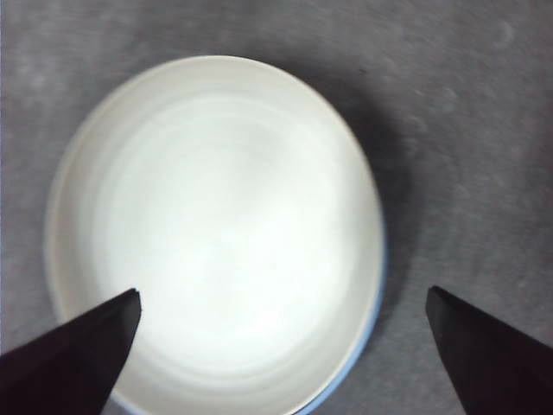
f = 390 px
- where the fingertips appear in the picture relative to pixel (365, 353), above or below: above
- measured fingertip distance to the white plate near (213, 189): 137 millimeters
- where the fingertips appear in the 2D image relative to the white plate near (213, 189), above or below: below
